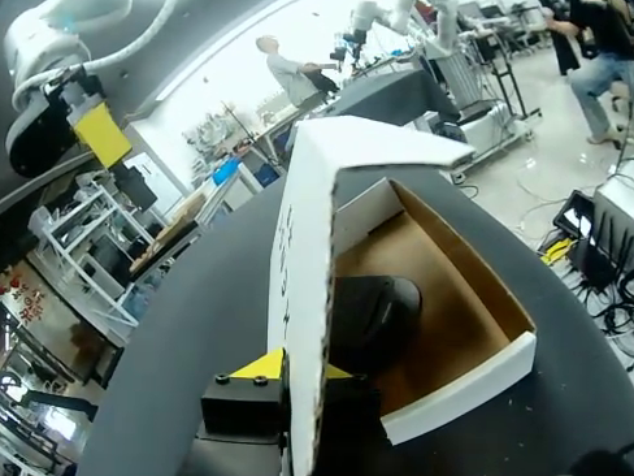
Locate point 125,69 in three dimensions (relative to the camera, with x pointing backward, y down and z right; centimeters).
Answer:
(-304.8, -289.7, -304.4)

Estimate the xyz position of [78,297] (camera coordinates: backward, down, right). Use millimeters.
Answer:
(-2163, 630, -2678)

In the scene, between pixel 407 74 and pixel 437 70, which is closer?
pixel 407 74

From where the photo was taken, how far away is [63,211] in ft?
6.858

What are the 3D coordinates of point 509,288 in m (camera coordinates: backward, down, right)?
(-0.144, 0.030, 0.127)

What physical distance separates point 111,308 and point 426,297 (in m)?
3.327

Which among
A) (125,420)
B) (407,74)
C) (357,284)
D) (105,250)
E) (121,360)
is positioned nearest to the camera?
(357,284)

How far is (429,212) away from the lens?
202 millimetres

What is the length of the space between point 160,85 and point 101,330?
12.527ft

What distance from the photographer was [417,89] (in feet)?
3.261

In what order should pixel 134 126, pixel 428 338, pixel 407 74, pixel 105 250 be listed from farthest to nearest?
pixel 134 126, pixel 105 250, pixel 407 74, pixel 428 338

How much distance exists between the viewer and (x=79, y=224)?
7.628ft

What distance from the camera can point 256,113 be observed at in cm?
427.4

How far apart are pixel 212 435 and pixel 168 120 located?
537.3cm

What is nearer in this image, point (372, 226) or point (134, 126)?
point (372, 226)

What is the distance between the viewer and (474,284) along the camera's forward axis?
0.520 feet

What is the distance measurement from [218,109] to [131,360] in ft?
15.454

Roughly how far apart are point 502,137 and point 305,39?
12.275 feet

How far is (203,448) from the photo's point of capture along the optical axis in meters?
0.051

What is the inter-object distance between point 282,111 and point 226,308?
4506 millimetres

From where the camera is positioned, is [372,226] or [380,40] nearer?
[372,226]

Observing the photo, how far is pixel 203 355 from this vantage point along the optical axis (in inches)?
11.61

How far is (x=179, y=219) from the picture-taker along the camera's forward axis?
133.9 cm
